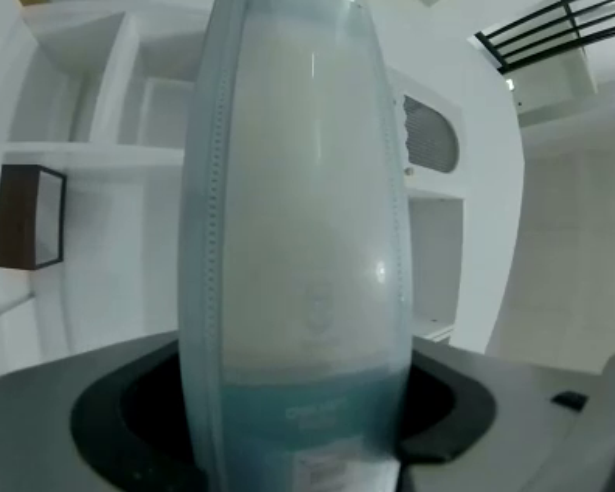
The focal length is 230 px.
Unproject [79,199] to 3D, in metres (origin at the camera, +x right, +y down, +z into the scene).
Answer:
(-0.507, -0.091, 0.381)

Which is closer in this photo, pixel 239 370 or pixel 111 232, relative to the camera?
pixel 239 370

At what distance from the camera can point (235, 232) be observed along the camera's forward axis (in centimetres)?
6.1

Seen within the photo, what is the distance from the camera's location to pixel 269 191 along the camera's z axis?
6.4 cm

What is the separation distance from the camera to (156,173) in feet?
1.280

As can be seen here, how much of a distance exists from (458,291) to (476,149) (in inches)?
37.07

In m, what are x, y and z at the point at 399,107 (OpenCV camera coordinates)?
(0.219, -0.312, 0.469)

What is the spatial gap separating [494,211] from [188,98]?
1.691 metres

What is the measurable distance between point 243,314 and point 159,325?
596mm

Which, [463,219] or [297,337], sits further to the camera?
[463,219]

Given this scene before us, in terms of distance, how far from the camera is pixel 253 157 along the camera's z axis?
63 mm

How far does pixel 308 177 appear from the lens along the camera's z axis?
2.61 inches

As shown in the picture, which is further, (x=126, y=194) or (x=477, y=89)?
(x=477, y=89)

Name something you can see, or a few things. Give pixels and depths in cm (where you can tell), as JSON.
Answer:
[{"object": "brown box", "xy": [30, 218]}, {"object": "packet", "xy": [295, 259], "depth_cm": 6.5}, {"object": "shelf", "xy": [69, 149]}]

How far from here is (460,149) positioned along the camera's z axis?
23.52 inches

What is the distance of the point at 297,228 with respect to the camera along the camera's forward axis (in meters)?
0.065

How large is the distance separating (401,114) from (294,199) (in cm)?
54.5

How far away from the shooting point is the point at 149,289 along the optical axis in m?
0.490
